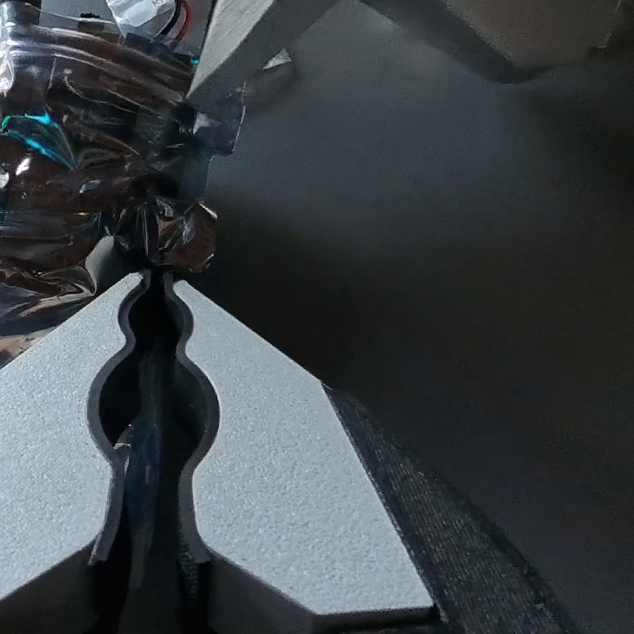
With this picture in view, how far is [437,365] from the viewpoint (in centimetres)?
14.6

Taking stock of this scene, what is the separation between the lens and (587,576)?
132mm

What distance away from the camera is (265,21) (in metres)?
0.119

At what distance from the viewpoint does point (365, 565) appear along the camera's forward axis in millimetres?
72

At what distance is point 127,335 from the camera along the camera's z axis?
0.104 m

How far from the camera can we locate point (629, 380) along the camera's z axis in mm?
144

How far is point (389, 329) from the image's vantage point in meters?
0.149
